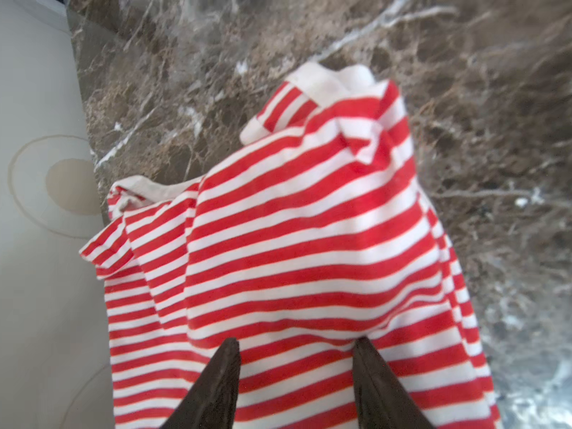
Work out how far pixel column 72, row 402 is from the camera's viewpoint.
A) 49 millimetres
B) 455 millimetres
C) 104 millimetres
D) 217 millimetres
D) 217 millimetres
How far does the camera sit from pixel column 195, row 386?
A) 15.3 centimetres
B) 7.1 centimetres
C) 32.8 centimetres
B) 7.1 centimetres
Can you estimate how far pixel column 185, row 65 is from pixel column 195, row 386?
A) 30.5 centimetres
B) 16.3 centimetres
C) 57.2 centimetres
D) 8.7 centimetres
B) 16.3 centimetres
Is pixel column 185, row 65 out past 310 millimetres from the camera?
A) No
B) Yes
A) No
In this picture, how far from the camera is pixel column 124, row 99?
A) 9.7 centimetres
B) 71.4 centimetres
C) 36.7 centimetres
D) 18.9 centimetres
D) 18.9 centimetres
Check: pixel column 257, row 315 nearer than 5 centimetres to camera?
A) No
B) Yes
A) No
